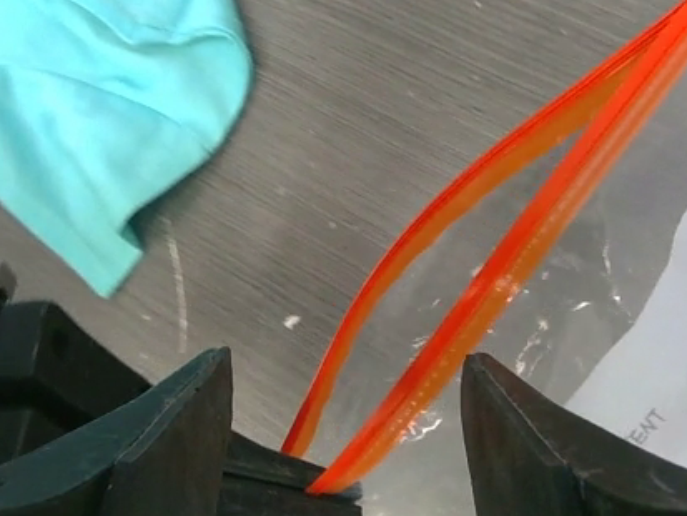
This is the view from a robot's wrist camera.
Depth-wise, how much farther is pixel (639,235) than pixel (474,310)?
Something like 14.2 centimetres.
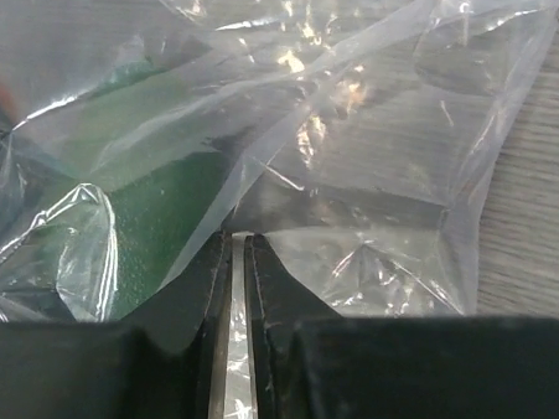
Depth-wise, how much farther is pixel (341,40) than pixel (8,366)?
Something like 11.7 centimetres.
